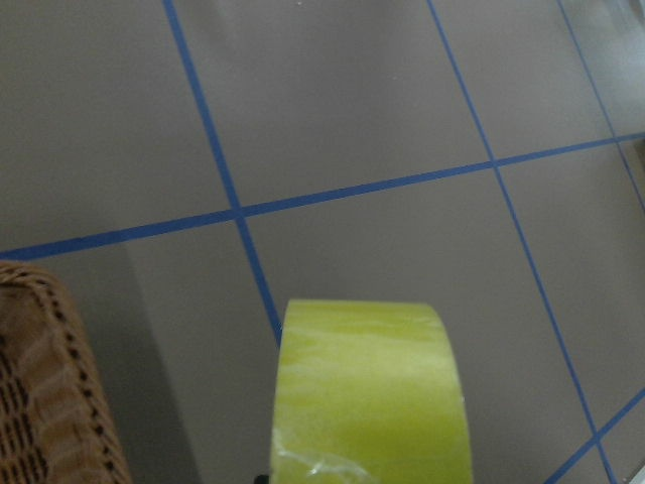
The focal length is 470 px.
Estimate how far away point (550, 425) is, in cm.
58.7
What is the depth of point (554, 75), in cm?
81.3
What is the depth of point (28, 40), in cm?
37.4
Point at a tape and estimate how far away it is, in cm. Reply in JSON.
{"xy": [368, 412], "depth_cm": 12.5}
